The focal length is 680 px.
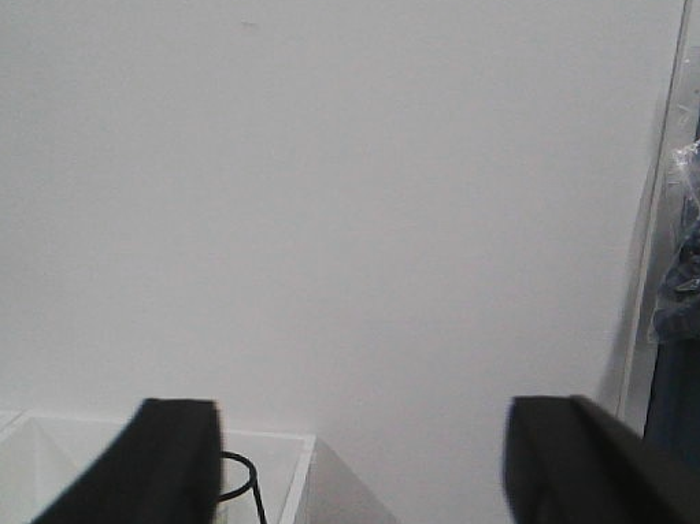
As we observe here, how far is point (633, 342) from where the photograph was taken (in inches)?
26.83

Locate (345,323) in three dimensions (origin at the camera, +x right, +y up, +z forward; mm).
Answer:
(-4, -64, 706)

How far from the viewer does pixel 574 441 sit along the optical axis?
0.10m

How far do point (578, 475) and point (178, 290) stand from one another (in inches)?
25.72

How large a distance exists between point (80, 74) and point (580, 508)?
68.6 centimetres

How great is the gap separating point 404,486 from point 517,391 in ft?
0.53

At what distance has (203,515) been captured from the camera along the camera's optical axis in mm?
102

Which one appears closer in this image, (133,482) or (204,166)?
(133,482)

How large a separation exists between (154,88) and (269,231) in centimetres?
17.7

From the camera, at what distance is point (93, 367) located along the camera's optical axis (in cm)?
73.6

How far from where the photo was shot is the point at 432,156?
2.182 ft

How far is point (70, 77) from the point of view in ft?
2.20

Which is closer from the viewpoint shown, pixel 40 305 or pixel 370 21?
pixel 370 21

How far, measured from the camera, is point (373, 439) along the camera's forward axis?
28.83 inches

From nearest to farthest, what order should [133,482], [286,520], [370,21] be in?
[133,482]
[286,520]
[370,21]

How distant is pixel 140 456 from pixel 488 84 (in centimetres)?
61.0

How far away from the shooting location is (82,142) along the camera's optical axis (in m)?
0.68

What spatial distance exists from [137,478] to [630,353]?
2.219 ft

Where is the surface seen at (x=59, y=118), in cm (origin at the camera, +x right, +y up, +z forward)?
(-28.5, 14.1, 68.1)

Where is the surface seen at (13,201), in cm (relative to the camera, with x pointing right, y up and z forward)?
(-34.1, 6.1, 70.2)

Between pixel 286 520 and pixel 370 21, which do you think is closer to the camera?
pixel 286 520

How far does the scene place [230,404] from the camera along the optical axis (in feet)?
2.41

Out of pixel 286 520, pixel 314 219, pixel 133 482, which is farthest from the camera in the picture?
pixel 314 219
